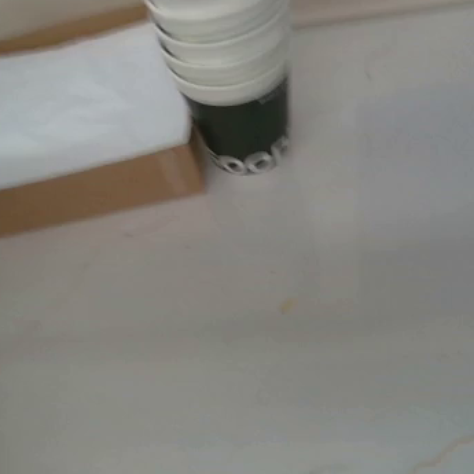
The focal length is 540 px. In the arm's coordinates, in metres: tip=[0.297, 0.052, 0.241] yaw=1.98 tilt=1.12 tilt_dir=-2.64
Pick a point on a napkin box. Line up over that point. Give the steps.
Napkin box: pixel (63, 131)
Where the gripper would land: below the picture
Error right in the picture ≈ -0.173 m
Error up in the picture ≈ 0.310 m
Picture right, in the arm's axes = (cos(yaw), sin(yaw)) = (cos(1.98), sin(1.98)) = (-0.398, 0.917)
Picture up, in the arm's axes = (-sin(yaw), cos(yaw)) = (-0.917, -0.398)
Move = error right · picture right + error up · picture up = -0.173 · (-0.398, 0.917) + 0.310 · (-0.917, -0.398) = (-0.215, -0.282) m
Goal = tip + move = (0.297, 0.052) + (-0.215, -0.282) = (0.082, -0.230) m
Distance to move = √((-0.215)² + (-0.282)²) = 0.355 m
Lined up already (within 0.02 m)? 0.355 ≥ 0.02, so no
